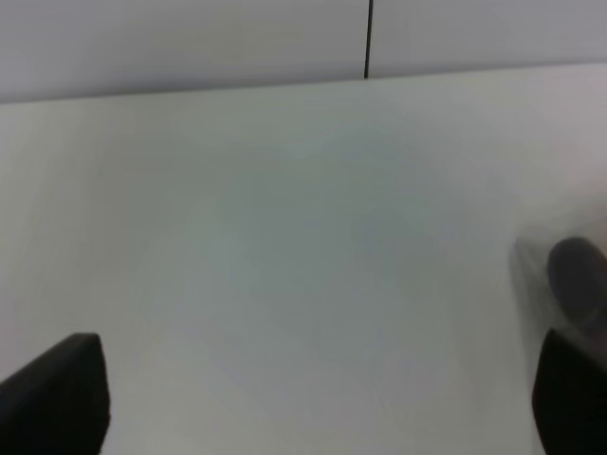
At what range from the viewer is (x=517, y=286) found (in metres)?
0.432

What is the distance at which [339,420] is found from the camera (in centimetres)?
38.2

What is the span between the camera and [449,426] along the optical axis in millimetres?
376

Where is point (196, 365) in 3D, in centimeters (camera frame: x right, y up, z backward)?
(-7.5, -10.1, -41.1)

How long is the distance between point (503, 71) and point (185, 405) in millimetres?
426

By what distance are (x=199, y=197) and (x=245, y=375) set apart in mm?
172

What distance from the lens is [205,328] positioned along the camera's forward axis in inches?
16.86

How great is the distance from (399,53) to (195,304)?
32.2cm

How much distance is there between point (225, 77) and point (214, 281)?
0.808 feet

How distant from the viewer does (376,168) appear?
510 millimetres

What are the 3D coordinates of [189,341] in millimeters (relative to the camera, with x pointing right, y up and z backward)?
(-83, -86, -423)

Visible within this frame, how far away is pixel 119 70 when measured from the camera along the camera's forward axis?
1.925 ft

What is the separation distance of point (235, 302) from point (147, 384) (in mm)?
84

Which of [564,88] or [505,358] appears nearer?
[505,358]

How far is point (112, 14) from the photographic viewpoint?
53.2cm

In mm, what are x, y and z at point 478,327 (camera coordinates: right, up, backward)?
(125, -74, -414)

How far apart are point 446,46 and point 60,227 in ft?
1.306

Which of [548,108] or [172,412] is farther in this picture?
[548,108]

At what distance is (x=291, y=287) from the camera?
1.454ft

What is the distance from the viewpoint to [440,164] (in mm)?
509
